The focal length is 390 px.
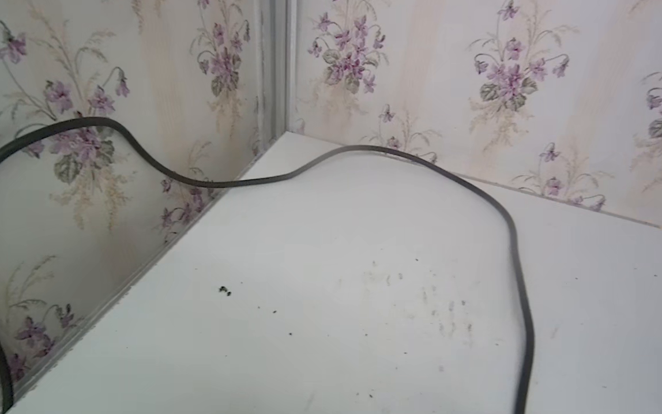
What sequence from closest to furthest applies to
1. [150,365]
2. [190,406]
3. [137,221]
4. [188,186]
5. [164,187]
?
1. [190,406]
2. [150,365]
3. [137,221]
4. [164,187]
5. [188,186]

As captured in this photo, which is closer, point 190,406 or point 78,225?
point 190,406

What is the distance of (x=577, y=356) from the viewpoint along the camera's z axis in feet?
1.074

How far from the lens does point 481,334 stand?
0.341 m

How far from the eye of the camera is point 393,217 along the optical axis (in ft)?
1.544

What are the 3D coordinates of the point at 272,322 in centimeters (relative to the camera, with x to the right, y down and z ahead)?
(-5.2, 9.6, 33.5)

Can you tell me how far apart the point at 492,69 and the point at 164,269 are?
1.557ft

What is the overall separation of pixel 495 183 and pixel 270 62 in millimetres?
378

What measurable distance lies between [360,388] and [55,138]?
1.005 feet

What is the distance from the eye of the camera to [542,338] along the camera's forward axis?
0.340m

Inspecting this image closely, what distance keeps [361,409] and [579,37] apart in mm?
489

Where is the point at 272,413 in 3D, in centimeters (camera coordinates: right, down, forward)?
(-4.3, 14.0, 27.2)

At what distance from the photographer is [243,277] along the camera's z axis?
1.233 ft

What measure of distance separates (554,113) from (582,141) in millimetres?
54

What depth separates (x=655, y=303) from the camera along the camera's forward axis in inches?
15.14

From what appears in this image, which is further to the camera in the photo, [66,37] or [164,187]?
[164,187]

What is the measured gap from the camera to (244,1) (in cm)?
51.9

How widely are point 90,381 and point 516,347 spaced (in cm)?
34.5

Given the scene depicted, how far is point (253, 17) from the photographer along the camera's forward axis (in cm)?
54.8

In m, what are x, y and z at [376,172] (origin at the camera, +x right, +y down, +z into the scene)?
(0.063, -0.044, 0.550)

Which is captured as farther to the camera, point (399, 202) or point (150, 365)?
point (399, 202)

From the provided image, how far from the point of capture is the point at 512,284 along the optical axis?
15.47 inches

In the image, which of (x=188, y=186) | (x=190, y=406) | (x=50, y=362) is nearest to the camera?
(x=190, y=406)
